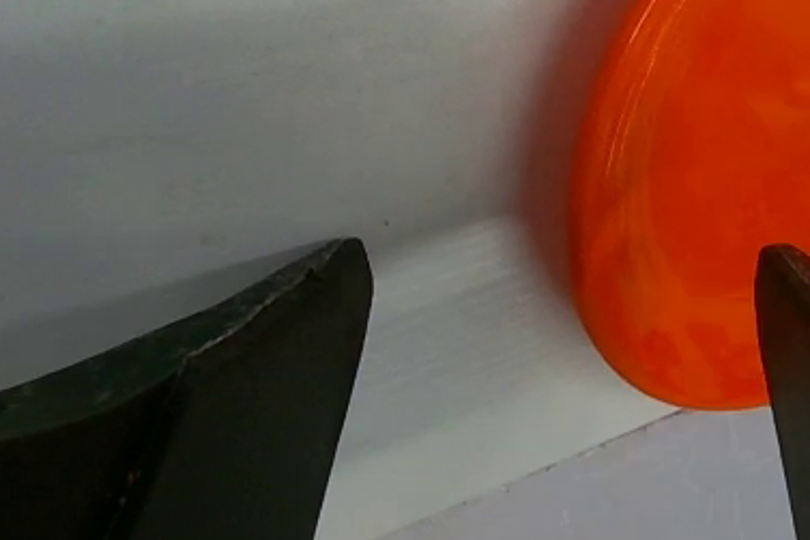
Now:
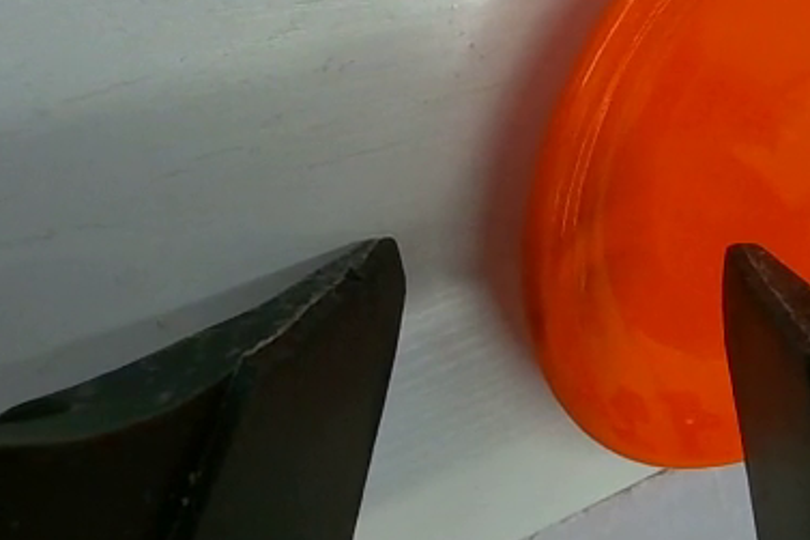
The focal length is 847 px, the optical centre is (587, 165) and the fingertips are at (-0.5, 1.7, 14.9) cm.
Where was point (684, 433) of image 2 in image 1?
[712, 374]
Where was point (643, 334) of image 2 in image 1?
[677, 278]
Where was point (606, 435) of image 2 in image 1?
[637, 376]
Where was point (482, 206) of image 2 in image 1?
[528, 140]
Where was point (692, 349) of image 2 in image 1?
[722, 294]
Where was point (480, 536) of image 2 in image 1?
[499, 465]
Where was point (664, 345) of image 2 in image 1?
[696, 288]
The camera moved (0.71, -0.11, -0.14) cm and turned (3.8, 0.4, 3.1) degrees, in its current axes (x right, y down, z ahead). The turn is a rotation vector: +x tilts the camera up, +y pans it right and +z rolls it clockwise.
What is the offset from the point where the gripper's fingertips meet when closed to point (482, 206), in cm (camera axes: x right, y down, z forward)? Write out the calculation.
In image 1: (528, 140)
Lens distortion: small
Corrected for the turn = (528, 140) rotated by (-3.8, -0.4, -3.1) degrees = (522, 200)
Disparity in x = 522 - 482 = 40 px
Pixels from centre = 522 - 587 = -65 px
Depth = (focal length × move right - pixels from centre × move ahead) / disparity = (847 × 0.71 - (-65) × (-0.14)) / 40 = (601.37 - 9.1) / 40 = 592.27 / 40 = 14.8 cm
Right of the camera = (x - centre x) × depth / focal length = (482 - 587) × 14.8 / 847 = -1.8 cm
Down from the camera = (y - centre y) × depth / focal length = (206 - 165) × 14.8 / 847 = 0.7 cm
From the fingertips = (right, down, depth) - fingertips = (-1.8, 0.7, 14.8) - (-0.5, 1.7, 14.9) = (-1.3, -1.0, -0.1) cm
Would closing now pinch that exact spot? maybe
